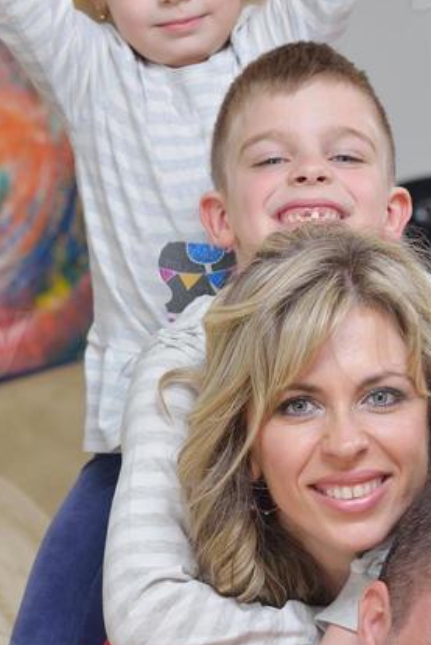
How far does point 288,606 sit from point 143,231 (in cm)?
62

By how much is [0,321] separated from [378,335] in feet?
5.48

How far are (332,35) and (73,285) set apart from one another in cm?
117

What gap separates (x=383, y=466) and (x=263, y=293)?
19 cm

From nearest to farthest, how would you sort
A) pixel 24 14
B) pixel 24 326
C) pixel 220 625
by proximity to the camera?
1. pixel 220 625
2. pixel 24 14
3. pixel 24 326

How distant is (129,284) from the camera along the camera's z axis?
81.5 inches

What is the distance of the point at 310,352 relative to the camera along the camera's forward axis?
1.52 meters

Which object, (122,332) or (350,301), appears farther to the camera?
(122,332)

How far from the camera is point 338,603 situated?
154cm

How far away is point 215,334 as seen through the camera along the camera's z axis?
5.30ft

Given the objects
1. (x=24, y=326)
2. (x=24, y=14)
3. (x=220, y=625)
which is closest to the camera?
(x=220, y=625)

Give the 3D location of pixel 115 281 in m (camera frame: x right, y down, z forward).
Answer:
(-0.12, -0.05, 2.08)

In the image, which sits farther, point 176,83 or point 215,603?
point 176,83

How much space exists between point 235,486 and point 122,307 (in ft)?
1.70

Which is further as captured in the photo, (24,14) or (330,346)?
(24,14)

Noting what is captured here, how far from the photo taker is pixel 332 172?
177cm

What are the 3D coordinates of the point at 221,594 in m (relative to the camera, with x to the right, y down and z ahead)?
(0.01, 0.25, 1.59)

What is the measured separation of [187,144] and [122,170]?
0.09 metres

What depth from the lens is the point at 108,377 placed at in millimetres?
2054

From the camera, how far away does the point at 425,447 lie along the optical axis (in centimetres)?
158

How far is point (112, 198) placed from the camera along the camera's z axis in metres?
2.07

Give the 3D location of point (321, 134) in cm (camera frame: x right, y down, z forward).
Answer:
(11, -19, 177)

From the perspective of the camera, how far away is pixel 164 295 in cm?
203
